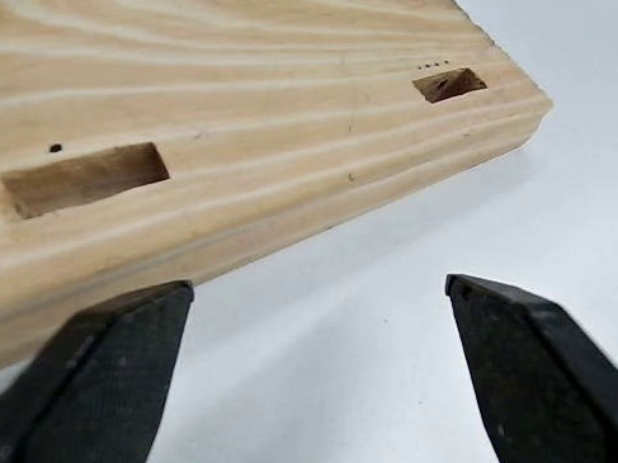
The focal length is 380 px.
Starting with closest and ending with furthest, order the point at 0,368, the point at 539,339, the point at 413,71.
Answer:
the point at 539,339
the point at 0,368
the point at 413,71

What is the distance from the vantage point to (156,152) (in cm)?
11.9

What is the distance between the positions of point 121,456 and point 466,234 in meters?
0.150

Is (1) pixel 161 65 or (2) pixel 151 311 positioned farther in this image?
(1) pixel 161 65

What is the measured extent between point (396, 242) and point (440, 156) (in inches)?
1.65

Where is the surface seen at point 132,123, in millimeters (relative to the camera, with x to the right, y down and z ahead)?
(-53, -33, 122)

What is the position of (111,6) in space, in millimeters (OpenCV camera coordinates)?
(-71, -81, 147)

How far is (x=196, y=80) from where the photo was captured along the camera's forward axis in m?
0.138

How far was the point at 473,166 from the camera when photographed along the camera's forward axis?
0.193 meters

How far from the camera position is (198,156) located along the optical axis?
12.1 cm

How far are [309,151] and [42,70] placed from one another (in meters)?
0.085

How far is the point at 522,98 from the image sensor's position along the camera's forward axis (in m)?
0.184

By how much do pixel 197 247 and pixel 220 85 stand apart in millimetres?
62

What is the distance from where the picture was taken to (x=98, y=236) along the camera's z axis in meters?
0.101

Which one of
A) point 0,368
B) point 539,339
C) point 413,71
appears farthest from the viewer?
point 413,71

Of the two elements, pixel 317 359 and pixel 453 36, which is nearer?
pixel 317 359

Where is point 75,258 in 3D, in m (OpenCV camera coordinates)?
(-0.057, 0.007, 0.098)

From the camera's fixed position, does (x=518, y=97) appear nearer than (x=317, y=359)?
No

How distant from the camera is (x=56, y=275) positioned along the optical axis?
3.75 inches

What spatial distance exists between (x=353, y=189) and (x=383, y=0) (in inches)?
4.73

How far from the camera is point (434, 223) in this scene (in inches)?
6.65

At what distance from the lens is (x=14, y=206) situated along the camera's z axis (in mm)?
105
